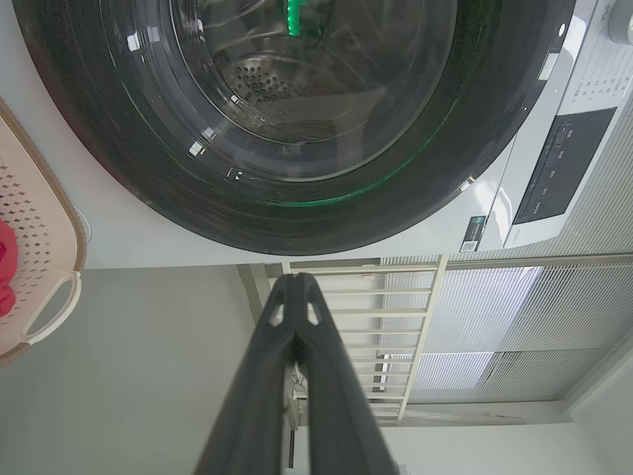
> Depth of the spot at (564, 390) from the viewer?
About 103.1 in.
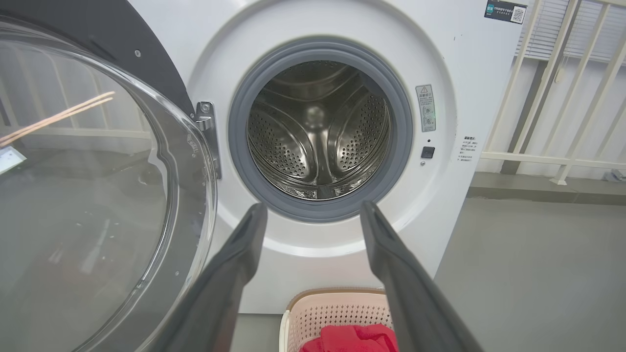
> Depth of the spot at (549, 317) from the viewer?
About 23.9 in.
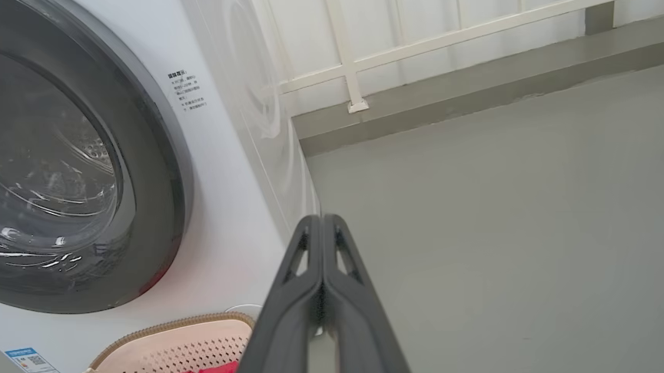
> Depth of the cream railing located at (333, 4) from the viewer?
About 41.0 in.
